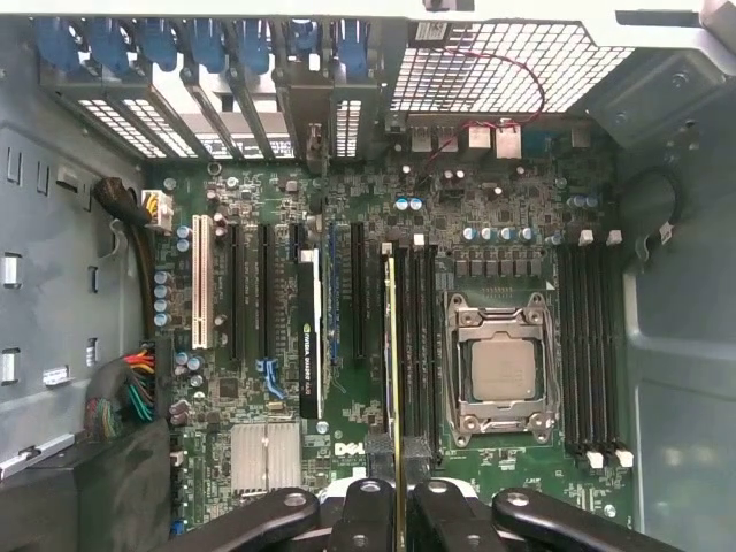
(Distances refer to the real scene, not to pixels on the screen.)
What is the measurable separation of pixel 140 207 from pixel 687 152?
0.32 meters

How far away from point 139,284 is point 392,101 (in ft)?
0.65

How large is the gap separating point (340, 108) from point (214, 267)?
0.458 ft

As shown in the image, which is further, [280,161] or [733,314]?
[280,161]

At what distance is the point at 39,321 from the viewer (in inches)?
7.80

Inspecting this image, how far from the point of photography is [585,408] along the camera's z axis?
311 millimetres

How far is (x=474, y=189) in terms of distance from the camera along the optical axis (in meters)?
0.32

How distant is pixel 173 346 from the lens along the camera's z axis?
0.962 feet

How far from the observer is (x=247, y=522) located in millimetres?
93

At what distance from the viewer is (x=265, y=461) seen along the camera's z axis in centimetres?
28.9

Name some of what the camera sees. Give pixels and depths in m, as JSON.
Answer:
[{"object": "processor socket", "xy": [504, 372], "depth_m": 0.304}]

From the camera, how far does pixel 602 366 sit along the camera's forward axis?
31.5 cm

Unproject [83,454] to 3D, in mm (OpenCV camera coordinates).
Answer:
(-125, 76, 199)

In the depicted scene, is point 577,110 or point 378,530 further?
point 577,110

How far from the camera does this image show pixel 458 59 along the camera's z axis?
0.719 feet

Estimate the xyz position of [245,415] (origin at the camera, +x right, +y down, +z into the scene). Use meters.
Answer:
(-0.079, 0.088, 0.300)

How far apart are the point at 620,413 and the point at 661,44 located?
0.23 m

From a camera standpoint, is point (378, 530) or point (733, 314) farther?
point (733, 314)
